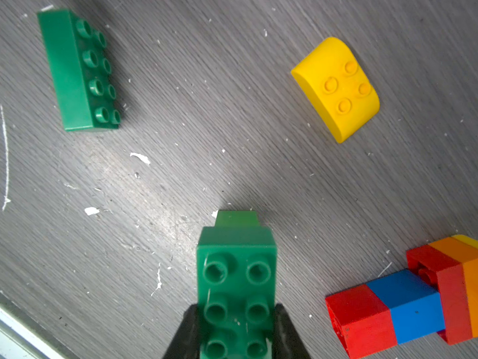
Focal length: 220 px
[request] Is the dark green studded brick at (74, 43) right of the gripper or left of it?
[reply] Left.
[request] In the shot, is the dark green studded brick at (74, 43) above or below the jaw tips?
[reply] Above.
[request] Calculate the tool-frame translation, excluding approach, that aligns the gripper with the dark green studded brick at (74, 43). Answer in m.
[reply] Left 0.098 m and up 0.100 m.
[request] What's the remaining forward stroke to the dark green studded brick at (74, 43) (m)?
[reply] 0.088 m.
